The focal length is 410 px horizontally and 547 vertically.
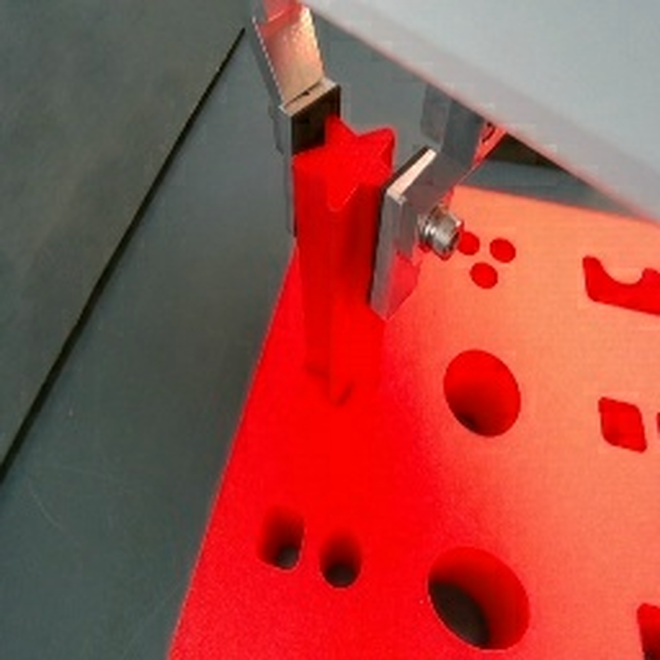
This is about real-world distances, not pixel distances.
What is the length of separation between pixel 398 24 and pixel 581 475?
163 mm

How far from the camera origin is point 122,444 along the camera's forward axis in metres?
0.241

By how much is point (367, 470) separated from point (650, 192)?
0.135 meters

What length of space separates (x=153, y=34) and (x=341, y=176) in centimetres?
33.9

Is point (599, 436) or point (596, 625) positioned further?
point (599, 436)

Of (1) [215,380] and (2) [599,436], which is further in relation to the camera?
(1) [215,380]

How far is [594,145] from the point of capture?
6.3cm

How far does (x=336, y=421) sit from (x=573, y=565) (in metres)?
0.104

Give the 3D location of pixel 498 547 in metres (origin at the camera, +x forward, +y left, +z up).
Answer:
(0.160, -0.071, -0.064)

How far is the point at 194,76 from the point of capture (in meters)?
0.399

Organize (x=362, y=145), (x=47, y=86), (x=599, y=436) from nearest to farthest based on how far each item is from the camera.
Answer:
1. (x=362, y=145)
2. (x=599, y=436)
3. (x=47, y=86)

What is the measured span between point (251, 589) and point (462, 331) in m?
0.135

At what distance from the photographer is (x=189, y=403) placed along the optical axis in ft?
0.826

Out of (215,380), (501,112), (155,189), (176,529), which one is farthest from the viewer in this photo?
(155,189)

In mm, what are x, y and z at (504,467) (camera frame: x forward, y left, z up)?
(175, -79, -44)

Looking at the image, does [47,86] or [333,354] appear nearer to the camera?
[333,354]

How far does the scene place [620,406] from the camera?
0.188 metres

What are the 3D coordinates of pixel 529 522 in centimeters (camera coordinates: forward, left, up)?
(16.4, -8.5, -5.8)

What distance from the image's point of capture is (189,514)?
0.221 metres

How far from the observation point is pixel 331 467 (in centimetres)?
17.8

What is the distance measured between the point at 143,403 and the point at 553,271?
250mm

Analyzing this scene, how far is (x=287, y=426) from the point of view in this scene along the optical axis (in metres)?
0.188

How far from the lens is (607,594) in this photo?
0.152 m
